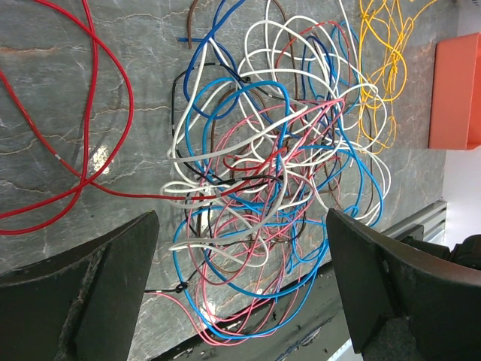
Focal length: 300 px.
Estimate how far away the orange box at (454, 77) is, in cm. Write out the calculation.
Physical span: about 19.0 cm
Edges: (454, 38), (454, 149)
Span in pixels = 149 - 38 = 111 px
Depth = focal length * physical span / span in pixels = 300 * 19.0 / 111 = 51.4 cm
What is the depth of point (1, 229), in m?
0.129
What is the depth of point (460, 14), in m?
0.608
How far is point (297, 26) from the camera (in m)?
0.252
